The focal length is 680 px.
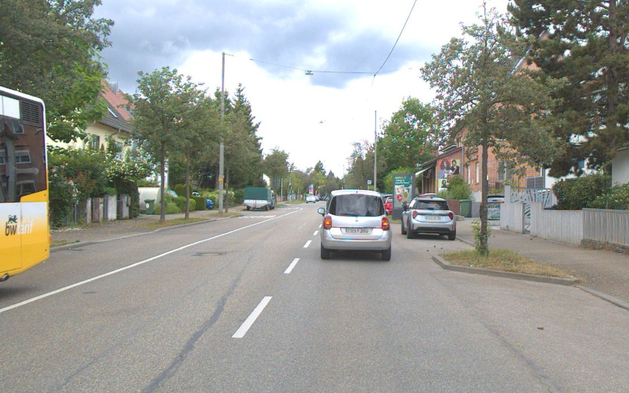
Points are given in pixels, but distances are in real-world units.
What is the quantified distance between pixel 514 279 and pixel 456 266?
5.06ft

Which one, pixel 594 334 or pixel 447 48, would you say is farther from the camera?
pixel 447 48

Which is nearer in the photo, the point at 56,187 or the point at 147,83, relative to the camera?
the point at 56,187

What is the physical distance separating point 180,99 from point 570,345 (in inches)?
1011

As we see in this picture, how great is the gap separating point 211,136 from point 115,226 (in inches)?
328

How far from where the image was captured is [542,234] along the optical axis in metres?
23.5

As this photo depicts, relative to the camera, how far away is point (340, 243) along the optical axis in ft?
49.3

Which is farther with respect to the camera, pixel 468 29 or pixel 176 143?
pixel 176 143

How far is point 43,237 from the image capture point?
10.7m

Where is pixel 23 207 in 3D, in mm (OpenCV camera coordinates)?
(-4177, 152, 10105)

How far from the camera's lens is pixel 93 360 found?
650 cm

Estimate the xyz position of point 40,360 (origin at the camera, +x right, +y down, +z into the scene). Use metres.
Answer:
(-2.54, 1.45, 6.51)

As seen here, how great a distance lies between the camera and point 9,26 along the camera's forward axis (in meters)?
15.1

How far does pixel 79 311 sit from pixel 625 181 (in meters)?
16.2

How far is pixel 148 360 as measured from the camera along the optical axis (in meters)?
6.40

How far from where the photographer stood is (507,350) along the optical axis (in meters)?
6.87

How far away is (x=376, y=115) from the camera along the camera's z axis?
253ft

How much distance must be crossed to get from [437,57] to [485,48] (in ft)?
4.94

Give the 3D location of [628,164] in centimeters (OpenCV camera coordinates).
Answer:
(975, -95, 2071)

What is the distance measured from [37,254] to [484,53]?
10.00 m

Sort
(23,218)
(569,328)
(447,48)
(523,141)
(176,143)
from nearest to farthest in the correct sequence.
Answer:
(569,328), (23,218), (523,141), (447,48), (176,143)

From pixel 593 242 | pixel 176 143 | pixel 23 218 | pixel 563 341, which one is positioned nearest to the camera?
pixel 563 341

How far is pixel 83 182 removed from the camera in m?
28.6
